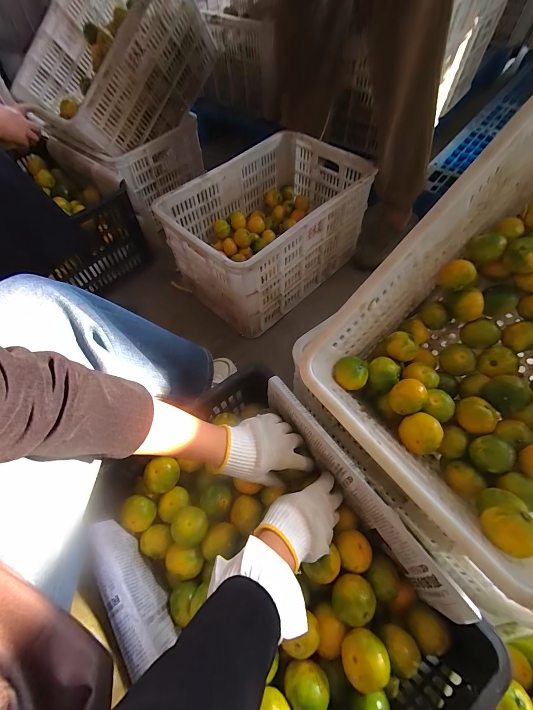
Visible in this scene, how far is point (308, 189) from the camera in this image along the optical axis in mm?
1027

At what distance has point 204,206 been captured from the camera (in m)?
0.893

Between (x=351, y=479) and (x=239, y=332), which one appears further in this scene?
(x=239, y=332)

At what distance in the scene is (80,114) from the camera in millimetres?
841

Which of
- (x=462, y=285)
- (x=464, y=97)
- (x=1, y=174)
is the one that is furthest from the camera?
(x=464, y=97)

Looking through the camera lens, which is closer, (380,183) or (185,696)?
(185,696)

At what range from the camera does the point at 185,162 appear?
3.583 ft

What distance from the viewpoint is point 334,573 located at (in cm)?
41.5

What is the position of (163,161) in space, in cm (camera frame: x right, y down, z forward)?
(-34.6, -65.3, 103.9)

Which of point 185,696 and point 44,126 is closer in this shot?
point 185,696

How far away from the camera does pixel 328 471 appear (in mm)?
487

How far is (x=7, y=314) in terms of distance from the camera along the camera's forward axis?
13.13 inches

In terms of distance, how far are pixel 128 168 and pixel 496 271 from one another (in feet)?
3.318

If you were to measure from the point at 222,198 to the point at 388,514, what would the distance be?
905 mm

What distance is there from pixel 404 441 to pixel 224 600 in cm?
31.9

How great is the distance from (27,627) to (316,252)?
2.815ft

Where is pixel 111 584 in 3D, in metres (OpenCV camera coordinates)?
(-0.193, 0.286, 0.385)

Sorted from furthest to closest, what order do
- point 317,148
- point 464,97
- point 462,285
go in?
1. point 464,97
2. point 317,148
3. point 462,285

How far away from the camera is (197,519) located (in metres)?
0.468

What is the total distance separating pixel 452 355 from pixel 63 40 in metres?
1.431

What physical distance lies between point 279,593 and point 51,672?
0.202 m

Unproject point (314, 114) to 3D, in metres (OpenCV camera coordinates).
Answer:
(0.166, -0.834, 1.068)

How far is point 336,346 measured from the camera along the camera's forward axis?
1.537 feet
